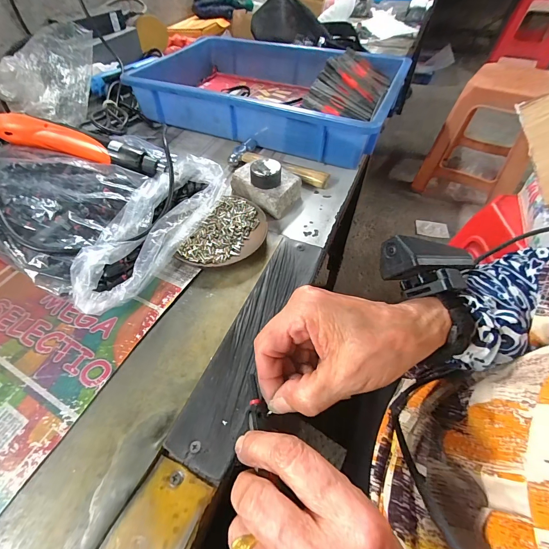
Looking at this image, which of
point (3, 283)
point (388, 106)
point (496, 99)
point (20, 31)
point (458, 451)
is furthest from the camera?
point (496, 99)

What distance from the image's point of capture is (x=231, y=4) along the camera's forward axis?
2.677ft

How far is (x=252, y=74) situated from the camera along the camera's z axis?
71.5cm

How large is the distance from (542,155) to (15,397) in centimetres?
64.6

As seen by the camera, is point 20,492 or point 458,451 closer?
point 20,492

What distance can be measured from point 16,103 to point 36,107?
5.0 cm

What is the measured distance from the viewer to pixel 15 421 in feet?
0.76

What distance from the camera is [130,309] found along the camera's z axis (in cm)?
29.3

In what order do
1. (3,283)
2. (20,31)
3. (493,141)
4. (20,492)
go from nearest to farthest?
(20,492) → (3,283) → (20,31) → (493,141)

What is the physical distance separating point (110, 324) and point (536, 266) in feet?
1.28

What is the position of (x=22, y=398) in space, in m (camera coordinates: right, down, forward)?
(-0.203, 0.098, 0.242)

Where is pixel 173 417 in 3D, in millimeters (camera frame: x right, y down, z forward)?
(-78, 107, 239)

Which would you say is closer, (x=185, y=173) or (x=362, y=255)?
(x=185, y=173)

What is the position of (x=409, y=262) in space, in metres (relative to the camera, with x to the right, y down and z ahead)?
(0.094, -0.010, 0.227)

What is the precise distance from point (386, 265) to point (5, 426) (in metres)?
0.32

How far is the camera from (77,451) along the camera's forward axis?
0.22 metres

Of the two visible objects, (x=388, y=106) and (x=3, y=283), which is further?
(x=388, y=106)

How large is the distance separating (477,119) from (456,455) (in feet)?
6.86

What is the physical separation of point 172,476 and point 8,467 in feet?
0.38

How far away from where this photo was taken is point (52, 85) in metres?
0.43

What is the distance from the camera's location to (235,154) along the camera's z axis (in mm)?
447

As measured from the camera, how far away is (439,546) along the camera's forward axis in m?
0.26

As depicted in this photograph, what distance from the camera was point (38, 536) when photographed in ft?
0.64
